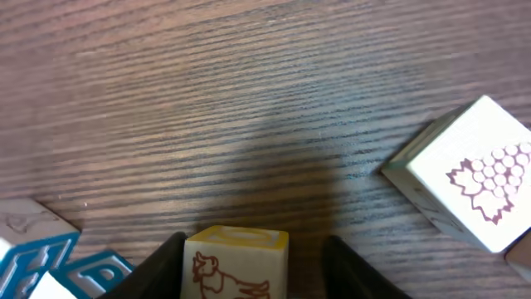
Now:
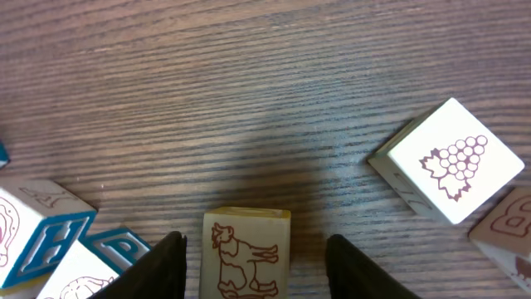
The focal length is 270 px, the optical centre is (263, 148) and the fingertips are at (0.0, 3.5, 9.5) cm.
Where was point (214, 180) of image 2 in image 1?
[207, 196]
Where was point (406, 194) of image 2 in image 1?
[428, 211]
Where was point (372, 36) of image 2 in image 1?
[383, 26]
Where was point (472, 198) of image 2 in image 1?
[516, 220]
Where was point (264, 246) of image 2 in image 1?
[253, 282]
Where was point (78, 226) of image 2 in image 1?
[58, 250]
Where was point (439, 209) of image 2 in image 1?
[473, 234]
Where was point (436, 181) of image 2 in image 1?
[469, 199]
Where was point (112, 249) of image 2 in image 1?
[90, 279]
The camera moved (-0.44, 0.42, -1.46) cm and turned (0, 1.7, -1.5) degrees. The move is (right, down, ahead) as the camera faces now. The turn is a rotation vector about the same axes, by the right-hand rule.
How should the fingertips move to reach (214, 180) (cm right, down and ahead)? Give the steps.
In image 1: (207, 196)
Lens distortion: small
Corrected for the turn = (207, 196) rotated by (0, -1.7, 1.5) degrees = (197, 195)
Parallax in x = 197 - 214 = -17 px
Pixels from centre = 197 - 263 = -66 px
Depth = (focal length × move right - pixels from centre × move ahead) / parallax = (270 × (-0.44) - (-66) × (-1.46)) / (-17) = (-118.8 - 96.36) / (-17) = -215.16 / (-17) = 12.7 cm
Right of the camera = (x - centre x) × depth / focal length = (214 - 263) × 12.7 / 270 = -2.3 cm
Down from the camera = (y - centre y) × depth / focal length = (180 - 148) × 12.7 / 270 = 1.5 cm
Offset = (right, down, depth) - fingertips = (-2.3, 1.5, 12.7) - (0.0, 3.5, 9.5) = (-2.3, -2.0, 3.2) cm
Is that point where the fingertips would close? no
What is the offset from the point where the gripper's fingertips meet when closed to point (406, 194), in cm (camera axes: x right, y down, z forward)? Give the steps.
In image 1: (428, 211)
Lens distortion: small
Corrected for the turn = (428, 211) rotated by (0, -1.7, 1.5) degrees = (416, 214)
Parallax in y = 214 - 194 = 20 px
Pixels from centre = 214 - 148 = 66 px
Depth = (focal length × move down - pixels from centre × move ahead) / parallax = (270 × 0.42 - 66 × (-1.46)) / 20 = (113.4 - (-96.36)) / 20 = 209.76 / 20 = 10.5 cm
Right of the camera = (x - centre x) × depth / focal length = (406 - 263) × 10.5 / 270 = 5.6 cm
Down from the camera = (y - centre y) × depth / focal length = (194 - 148) × 10.5 / 270 = 1.8 cm
Offset = (right, down, depth) - fingertips = (5.6, 1.8, 10.5) - (0.0, 3.5, 9.5) = (5.6, -1.7, 1.0) cm
Is that point where the fingertips would close? no
